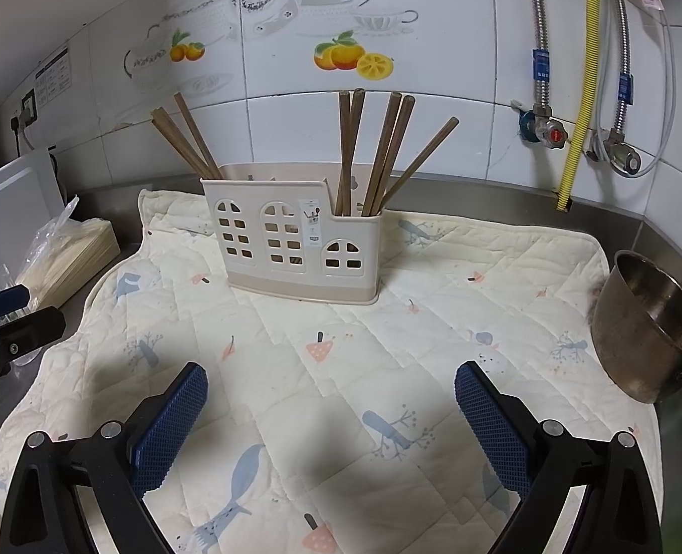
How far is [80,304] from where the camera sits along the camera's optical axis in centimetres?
35.9

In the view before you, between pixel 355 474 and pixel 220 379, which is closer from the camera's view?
pixel 355 474

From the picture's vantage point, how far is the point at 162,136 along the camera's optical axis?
1.335 feet

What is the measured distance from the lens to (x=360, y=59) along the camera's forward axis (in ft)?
1.026

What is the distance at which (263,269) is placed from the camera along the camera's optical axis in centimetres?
34.5

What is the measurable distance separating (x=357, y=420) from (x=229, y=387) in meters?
0.117

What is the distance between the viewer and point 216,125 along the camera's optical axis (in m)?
0.389

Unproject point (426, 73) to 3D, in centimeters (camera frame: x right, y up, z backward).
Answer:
(10.8, 25.0, -31.0)

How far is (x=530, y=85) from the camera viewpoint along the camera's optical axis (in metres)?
0.284

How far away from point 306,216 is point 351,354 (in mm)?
138

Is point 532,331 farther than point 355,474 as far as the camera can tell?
Yes

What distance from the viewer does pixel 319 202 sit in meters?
0.279

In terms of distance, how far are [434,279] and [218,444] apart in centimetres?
30.5

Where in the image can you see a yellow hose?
(588, 88)

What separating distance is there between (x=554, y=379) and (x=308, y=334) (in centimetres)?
25.9

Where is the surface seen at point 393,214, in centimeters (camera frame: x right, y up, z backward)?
(6.9, 8.2, -39.4)

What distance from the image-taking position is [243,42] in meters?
0.311

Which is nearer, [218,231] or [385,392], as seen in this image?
[385,392]

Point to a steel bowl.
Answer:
(651,326)
